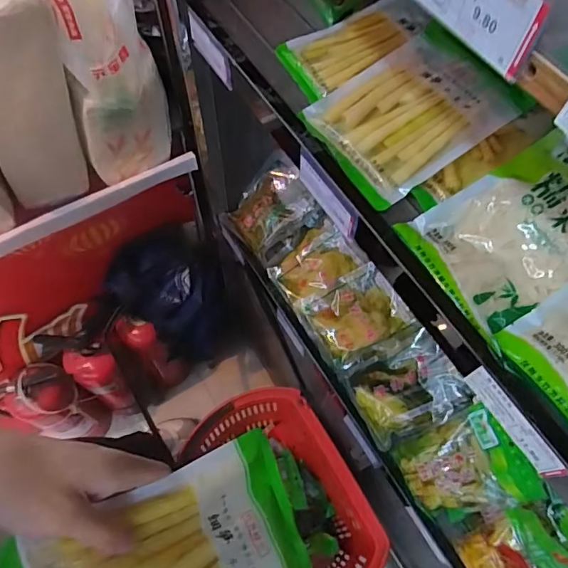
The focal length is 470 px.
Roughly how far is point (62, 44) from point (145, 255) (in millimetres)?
480

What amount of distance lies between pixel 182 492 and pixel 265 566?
0.09 metres

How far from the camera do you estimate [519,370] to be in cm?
37.4

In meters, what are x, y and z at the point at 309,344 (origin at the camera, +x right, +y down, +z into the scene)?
(0.050, 0.118, 0.901)

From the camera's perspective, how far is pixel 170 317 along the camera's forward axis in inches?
41.69

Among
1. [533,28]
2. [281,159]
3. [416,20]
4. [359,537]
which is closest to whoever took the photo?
[533,28]

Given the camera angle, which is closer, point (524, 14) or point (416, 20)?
point (524, 14)

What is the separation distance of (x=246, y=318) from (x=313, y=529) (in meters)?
0.65

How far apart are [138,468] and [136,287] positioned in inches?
30.03

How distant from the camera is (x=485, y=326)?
0.40m

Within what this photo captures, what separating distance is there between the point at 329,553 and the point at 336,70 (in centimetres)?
105.8

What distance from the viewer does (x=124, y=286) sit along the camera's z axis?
1.04 meters

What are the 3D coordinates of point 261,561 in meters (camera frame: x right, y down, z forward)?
(-0.018, 0.218, 0.366)

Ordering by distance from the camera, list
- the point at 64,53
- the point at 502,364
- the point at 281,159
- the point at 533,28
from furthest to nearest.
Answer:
the point at 281,159, the point at 64,53, the point at 502,364, the point at 533,28

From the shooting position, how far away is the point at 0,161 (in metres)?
0.72

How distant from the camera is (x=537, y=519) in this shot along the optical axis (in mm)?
666

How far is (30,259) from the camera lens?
0.83 metres

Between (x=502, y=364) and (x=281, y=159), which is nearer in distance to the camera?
(x=502, y=364)

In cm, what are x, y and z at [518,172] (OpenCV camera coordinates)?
(21.7, -10.3, 43.2)

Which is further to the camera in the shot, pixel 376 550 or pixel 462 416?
pixel 376 550

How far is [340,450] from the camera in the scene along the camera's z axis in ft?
3.54

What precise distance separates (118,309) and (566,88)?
97.2 cm

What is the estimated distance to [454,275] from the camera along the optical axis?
41.6 cm
